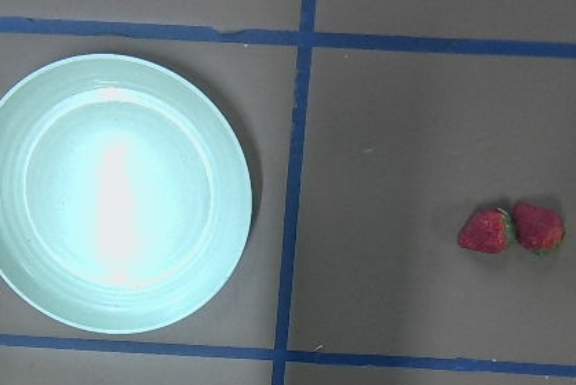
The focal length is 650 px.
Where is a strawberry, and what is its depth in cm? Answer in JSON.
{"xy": [487, 233], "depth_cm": 45.0}
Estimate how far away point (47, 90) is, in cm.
43.7
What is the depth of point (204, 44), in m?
0.443
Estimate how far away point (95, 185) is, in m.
0.466
